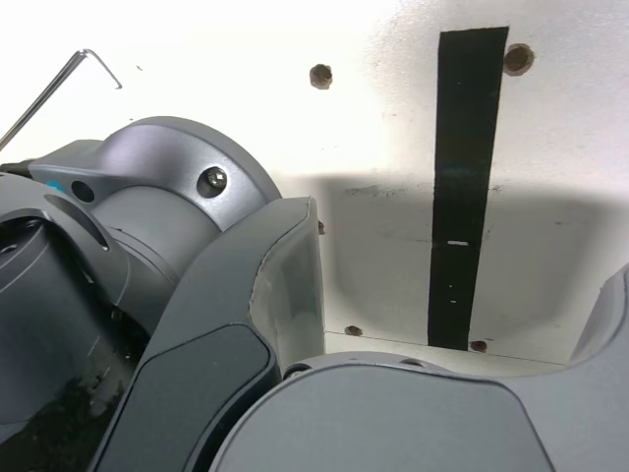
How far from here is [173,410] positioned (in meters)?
0.062

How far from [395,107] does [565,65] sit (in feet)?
0.172

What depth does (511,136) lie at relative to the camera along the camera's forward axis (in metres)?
0.132

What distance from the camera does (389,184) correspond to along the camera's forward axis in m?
0.156

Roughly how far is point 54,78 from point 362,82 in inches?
5.47

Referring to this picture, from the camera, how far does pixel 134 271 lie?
0.408 ft

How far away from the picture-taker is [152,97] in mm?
163

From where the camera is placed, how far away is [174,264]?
14.0 centimetres

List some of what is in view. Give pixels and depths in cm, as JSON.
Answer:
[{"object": "black strip", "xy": [467, 188], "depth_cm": 14.8}, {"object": "Allen key", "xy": [55, 84], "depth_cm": 17.2}]

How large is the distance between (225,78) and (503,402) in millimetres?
141

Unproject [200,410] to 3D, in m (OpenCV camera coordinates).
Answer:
(-0.018, 0.028, 0.061)

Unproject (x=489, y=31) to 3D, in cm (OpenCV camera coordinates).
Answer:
(5.5, -6.3, 11.7)

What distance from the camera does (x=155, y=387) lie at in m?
0.066

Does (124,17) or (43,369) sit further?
(124,17)

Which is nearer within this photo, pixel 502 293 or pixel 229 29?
pixel 229 29

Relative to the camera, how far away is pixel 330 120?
14.7 centimetres

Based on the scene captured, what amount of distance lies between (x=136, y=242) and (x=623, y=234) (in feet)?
0.582

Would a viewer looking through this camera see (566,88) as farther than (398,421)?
Yes
